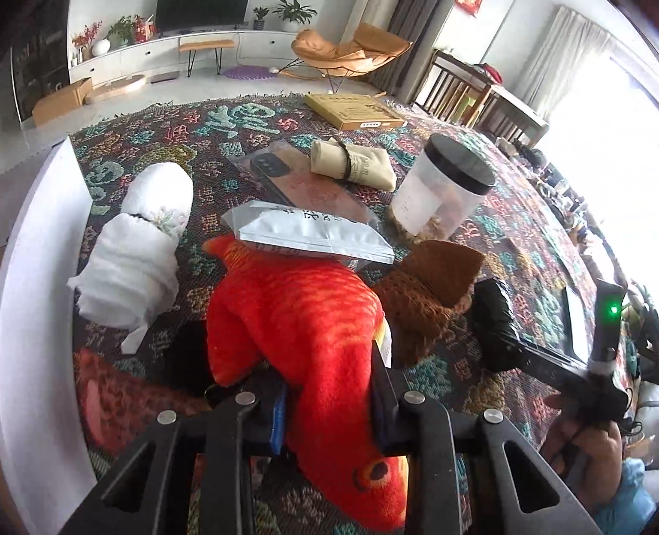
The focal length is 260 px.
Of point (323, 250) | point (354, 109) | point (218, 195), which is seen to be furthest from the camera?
point (354, 109)

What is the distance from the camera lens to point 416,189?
25.8 cm

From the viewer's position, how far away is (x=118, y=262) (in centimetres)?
13.6

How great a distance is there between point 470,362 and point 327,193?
0.247 meters

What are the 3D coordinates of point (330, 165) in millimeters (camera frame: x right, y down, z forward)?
(1, -122, 300)

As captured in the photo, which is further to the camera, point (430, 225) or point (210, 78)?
point (210, 78)

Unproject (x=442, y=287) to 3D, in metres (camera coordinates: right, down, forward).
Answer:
(0.098, 0.017, 0.215)

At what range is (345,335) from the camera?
100mm

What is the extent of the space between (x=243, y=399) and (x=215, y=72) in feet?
8.666

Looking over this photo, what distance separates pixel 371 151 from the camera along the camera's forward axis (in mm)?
334

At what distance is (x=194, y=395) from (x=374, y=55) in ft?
7.637

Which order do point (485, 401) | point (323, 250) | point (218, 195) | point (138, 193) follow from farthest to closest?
point (218, 195)
point (485, 401)
point (138, 193)
point (323, 250)

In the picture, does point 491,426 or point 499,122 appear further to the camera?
point 499,122

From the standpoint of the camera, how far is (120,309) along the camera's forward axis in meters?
0.134

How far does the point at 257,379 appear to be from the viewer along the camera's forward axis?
9.1cm

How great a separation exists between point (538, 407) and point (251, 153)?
51.3 centimetres

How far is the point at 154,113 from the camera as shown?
0.343 m

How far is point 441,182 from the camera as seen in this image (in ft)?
0.755

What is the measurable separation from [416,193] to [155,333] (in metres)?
0.279

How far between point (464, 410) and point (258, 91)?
210.6cm

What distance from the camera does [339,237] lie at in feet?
0.459

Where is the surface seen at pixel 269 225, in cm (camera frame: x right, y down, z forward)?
(-3.0, -2.1, 13.1)

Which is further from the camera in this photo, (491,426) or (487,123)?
(487,123)
